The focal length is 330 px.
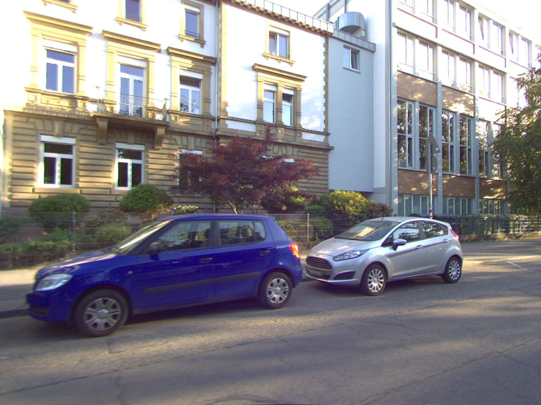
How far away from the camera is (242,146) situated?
40.8 feet

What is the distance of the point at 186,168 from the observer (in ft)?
40.3

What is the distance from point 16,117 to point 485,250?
19.4 meters

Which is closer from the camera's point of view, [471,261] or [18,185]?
[471,261]

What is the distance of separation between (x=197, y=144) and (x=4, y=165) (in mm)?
7657

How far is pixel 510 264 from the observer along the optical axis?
9.73 m

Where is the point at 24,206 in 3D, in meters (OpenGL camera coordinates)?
(-9.70, -0.14, -13.71)

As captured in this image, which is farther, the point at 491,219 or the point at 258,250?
the point at 491,219

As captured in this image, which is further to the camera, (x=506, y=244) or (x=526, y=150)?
(x=526, y=150)

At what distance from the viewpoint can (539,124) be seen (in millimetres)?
19851

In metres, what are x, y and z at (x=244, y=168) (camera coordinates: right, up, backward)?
(-0.93, 1.19, -12.05)

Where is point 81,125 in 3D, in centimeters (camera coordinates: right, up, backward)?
(-799, 315, -1466)

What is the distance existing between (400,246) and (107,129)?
13.5 m

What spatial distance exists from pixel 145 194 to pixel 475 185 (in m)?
24.0

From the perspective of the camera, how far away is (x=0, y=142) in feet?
44.1

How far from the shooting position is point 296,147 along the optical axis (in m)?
19.0

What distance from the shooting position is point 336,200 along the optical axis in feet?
45.3

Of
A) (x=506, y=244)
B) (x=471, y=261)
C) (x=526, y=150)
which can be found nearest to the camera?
(x=471, y=261)

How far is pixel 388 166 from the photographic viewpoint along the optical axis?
20.7 m

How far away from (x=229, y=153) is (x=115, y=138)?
6.28m

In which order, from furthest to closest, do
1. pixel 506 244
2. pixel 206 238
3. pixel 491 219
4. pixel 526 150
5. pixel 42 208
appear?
pixel 526 150
pixel 491 219
pixel 506 244
pixel 42 208
pixel 206 238

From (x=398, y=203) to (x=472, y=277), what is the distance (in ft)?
46.3

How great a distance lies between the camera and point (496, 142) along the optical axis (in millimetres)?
21589
